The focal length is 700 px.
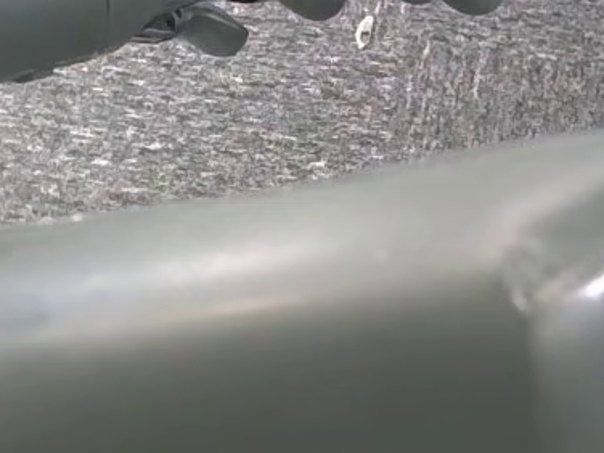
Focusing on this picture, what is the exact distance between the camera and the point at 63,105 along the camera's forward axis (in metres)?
0.509

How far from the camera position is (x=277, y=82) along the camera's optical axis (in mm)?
477

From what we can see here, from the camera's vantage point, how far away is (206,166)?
492 mm

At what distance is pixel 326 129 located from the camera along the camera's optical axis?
0.473 m

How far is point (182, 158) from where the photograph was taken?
495 mm

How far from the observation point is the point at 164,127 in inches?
19.50

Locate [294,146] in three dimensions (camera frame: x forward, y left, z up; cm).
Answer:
(47.8, 0.5, 5.5)

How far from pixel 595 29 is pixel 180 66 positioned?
0.928 feet

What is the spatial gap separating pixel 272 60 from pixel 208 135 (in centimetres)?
7.0

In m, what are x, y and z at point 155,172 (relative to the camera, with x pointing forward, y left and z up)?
(0.499, 0.104, 0.039)

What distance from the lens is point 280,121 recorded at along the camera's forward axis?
0.479m

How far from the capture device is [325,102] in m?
0.472

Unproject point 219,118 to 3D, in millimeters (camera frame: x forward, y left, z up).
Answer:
(487, 58, 77)

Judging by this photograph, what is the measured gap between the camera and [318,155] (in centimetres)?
47.5
